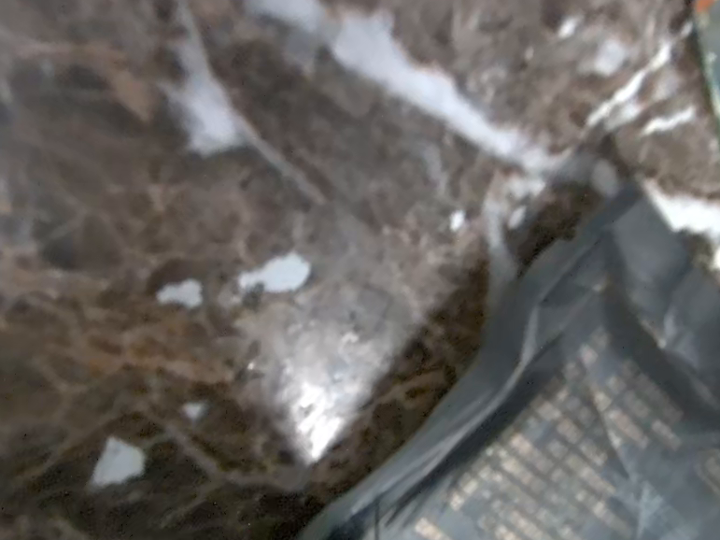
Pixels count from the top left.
Find the black bag. Give the pixel, then the depth in centimeters. Not visible? Then just say 'absent'. 532,472, 9.6 centimeters
So how far away from us is pixel 372,77 in this picture, in centimeters? Roughly 7.3 centimeters.
